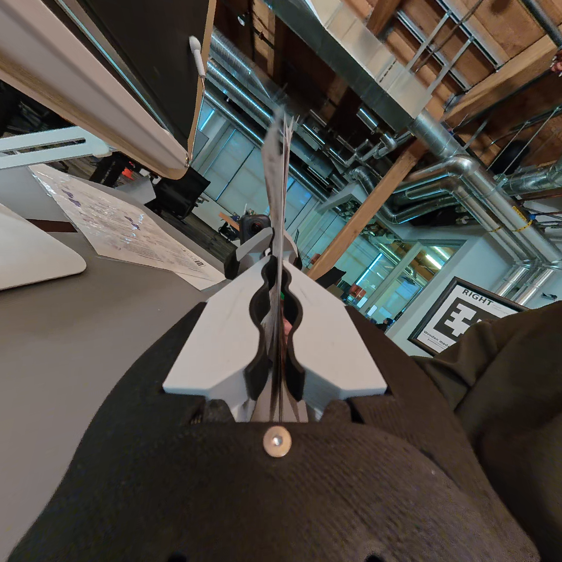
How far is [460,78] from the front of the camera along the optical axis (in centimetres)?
246.3

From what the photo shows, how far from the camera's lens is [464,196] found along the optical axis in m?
2.487

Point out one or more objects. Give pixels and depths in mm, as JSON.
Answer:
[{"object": "sleeve", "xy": [501, 395], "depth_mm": 320}, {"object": "grey table", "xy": [91, 334], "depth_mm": 169}, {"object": "laminated printed sheet", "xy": [121, 225], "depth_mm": 391}, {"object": "monitor", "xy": [128, 76], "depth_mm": 129}]

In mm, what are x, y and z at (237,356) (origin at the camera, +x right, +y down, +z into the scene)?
(-13, 24, 73)

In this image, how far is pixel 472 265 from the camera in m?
2.896

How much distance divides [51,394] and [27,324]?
0.054 meters

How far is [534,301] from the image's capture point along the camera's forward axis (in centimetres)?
248.8

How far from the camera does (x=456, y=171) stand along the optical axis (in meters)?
2.244

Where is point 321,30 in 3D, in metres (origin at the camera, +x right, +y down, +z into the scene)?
(0.364, -2.236, 2.101)

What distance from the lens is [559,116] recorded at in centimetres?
221.6

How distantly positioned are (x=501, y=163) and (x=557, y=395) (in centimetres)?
338.9

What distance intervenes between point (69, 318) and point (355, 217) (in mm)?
3096

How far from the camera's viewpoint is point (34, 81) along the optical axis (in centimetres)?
9.4

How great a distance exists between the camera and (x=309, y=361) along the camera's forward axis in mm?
72

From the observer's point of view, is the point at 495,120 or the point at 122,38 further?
the point at 495,120

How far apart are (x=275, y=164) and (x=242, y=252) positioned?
114mm

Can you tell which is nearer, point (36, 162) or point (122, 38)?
point (122, 38)

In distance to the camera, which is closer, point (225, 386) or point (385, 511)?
point (385, 511)
